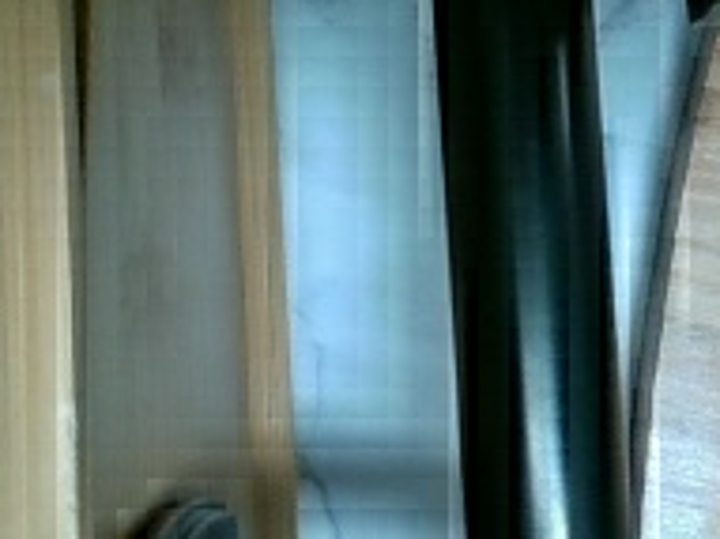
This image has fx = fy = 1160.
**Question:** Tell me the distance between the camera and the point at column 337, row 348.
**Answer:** 234 mm

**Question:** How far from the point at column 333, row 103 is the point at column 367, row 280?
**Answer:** 36 mm

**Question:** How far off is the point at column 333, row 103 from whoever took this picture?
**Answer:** 232 mm

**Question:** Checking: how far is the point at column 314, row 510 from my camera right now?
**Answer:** 235 mm

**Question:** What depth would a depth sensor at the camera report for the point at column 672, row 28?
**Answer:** 228 mm

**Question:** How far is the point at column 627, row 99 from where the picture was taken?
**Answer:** 229 mm

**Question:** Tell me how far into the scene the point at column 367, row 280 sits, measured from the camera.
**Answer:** 233 mm

